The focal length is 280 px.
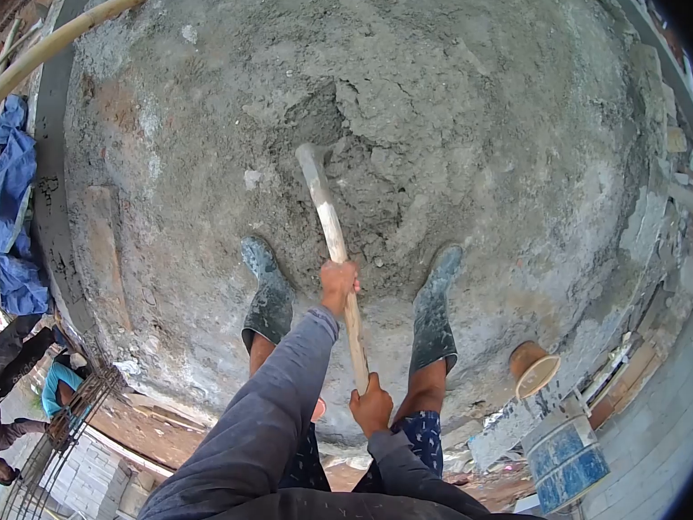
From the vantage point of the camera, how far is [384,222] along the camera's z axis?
79.5 cm

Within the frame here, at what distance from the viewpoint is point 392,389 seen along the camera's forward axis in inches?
50.10

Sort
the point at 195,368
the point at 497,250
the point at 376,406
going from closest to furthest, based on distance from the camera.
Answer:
the point at 376,406, the point at 497,250, the point at 195,368

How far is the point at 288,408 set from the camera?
1.040ft

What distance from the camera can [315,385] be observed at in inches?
15.19

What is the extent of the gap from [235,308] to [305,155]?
727 millimetres

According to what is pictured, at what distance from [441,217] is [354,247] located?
0.29 m

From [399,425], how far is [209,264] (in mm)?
852

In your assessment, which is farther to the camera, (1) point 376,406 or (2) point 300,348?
(1) point 376,406

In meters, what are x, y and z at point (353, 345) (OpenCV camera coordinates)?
(0.018, 0.184, 0.582)

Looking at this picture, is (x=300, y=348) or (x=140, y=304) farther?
(x=140, y=304)

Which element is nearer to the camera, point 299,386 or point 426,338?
point 299,386

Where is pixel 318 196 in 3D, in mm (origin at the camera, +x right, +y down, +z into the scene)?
(-63, -146, 629)

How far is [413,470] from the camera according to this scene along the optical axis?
1.254 feet

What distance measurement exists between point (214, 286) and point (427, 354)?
824mm

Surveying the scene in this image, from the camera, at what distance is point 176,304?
1.06 meters

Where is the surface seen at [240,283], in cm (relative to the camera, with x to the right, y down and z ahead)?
(-40.3, 8.8, 100.9)

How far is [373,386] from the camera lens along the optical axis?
0.55 meters

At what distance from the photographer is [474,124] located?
0.65m

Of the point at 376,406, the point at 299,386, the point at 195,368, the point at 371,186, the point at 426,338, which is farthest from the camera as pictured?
the point at 195,368

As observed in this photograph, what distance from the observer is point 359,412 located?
52.3 cm

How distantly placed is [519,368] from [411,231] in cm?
75.4

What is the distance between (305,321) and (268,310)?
0.35 m
